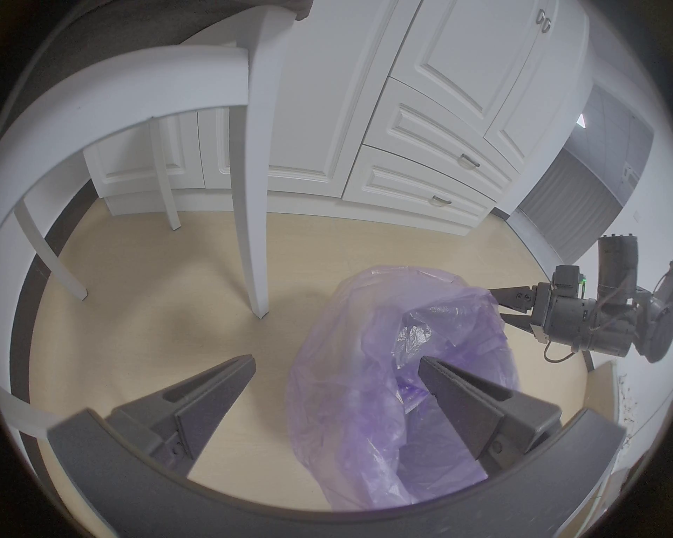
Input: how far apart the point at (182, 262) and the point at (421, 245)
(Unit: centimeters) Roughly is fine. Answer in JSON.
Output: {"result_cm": 79}
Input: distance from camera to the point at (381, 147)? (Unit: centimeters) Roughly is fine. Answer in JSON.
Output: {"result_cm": 43}
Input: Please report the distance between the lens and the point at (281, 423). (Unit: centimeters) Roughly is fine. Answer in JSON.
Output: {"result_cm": 24}
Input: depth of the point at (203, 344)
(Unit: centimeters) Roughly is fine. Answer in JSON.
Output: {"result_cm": 28}
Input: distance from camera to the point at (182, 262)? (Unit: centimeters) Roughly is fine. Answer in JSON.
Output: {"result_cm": 36}
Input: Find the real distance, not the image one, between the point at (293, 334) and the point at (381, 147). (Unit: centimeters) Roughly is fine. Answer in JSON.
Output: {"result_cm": 51}
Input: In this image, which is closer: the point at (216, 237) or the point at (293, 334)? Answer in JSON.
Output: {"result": "point at (293, 334)"}
